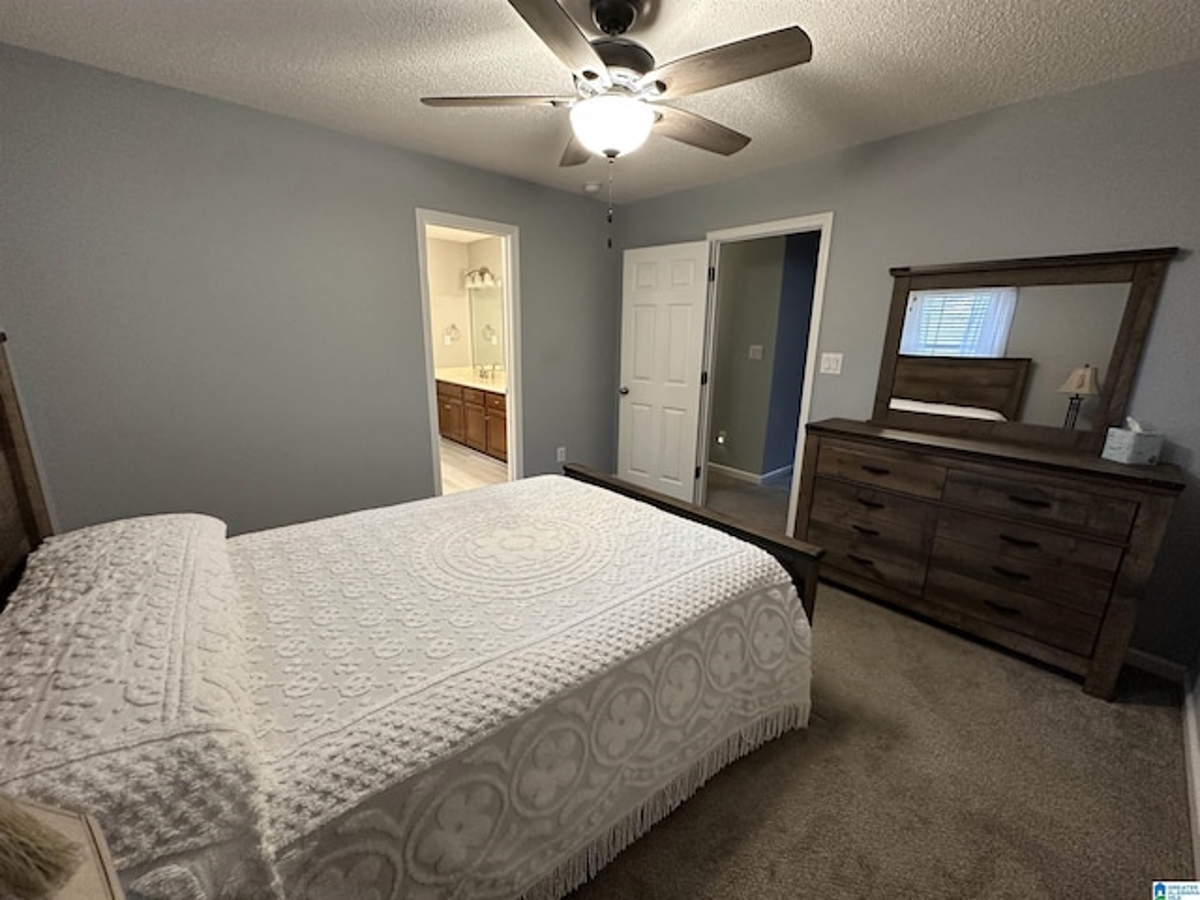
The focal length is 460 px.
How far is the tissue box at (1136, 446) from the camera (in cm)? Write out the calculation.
Opposite edges: (1104, 443), (1161, 451)
Real size: about 22.7 cm
Size in pixels = sqrt((1161 - 1104)^2 + (451 - 443)^2) = 58 px
Depth = focal length * real size / size in pixels = 460 * 22.7 / 58 = 180.0 cm
